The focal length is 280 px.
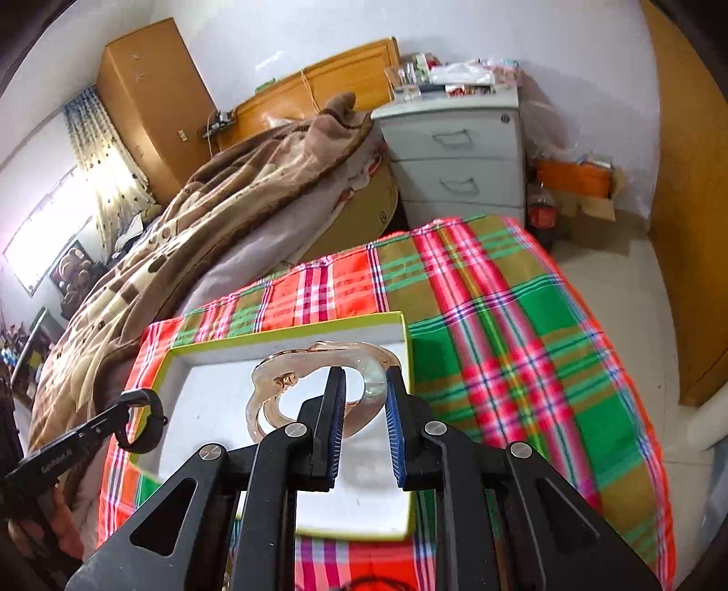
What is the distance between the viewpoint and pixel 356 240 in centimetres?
75.6

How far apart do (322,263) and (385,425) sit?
0.20 m

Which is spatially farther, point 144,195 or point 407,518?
point 144,195

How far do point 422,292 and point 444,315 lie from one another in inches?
1.38

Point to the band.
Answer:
[141,421]

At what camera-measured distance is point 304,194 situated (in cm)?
58.7

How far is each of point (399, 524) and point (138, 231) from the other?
248.9 centimetres

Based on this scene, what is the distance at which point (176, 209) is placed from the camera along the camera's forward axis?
102.5 centimetres

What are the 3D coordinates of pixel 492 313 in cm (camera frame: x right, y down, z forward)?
(10.4, 0.7, 20.9)

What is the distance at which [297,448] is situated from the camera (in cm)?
7.2

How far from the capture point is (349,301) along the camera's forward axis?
0.27m

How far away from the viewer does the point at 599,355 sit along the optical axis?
15.0 centimetres

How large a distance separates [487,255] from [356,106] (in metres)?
1.08

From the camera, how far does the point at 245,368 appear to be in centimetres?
25.7

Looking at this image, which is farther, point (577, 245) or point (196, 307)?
point (577, 245)

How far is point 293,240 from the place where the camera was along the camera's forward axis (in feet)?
1.93

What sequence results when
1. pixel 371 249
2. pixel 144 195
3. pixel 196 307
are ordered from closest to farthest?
pixel 371 249 < pixel 196 307 < pixel 144 195

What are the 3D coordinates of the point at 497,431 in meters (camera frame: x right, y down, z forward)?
(0.086, 0.080, 0.151)
